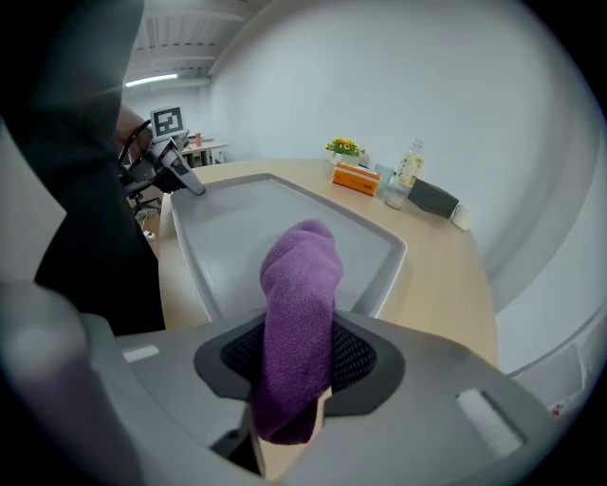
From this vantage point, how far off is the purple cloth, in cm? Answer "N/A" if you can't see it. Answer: about 8.7 cm
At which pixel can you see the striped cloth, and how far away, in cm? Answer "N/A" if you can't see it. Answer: N/A
